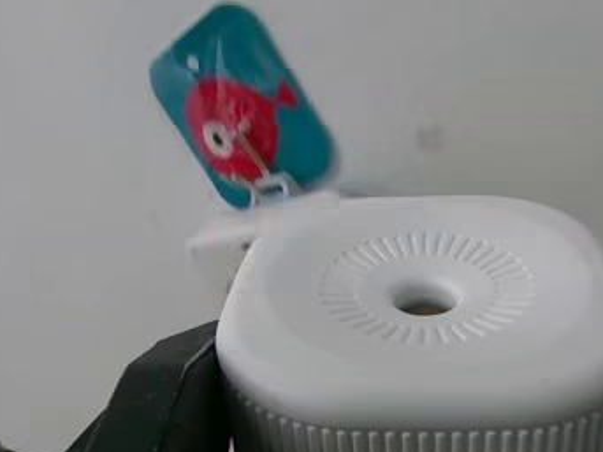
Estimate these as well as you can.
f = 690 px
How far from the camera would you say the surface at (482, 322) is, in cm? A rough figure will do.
8 cm.
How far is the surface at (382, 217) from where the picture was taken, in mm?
115 mm.
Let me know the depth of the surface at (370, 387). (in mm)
73 mm.
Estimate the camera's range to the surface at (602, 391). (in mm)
72 mm.
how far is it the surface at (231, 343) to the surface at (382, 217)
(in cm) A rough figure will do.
4 cm.
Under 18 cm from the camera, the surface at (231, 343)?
Yes.
